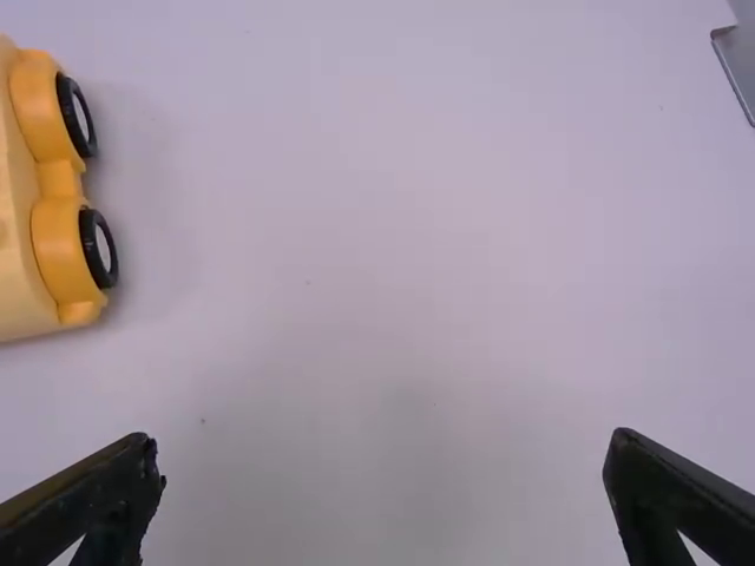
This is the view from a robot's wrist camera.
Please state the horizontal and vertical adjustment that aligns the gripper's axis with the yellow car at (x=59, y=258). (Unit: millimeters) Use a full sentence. To line the gripper up with the yellow car at (x=59, y=258) in its own frame, it should move 91 millimeters to the left and 24 millimeters up.
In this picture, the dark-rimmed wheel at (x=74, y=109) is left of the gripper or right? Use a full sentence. The dark-rimmed wheel at (x=74, y=109) is positioned to the gripper's left.
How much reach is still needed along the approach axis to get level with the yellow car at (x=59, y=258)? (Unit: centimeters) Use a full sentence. For the fingertips to be even with the yellow car at (x=59, y=258), the arm must advance 5.0 centimeters.
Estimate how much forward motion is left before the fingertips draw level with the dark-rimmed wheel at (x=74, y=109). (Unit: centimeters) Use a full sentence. Projected onto the approach axis, the distance from the fingertips to the dark-rimmed wheel at (x=74, y=109) comes to 8.5 centimeters.
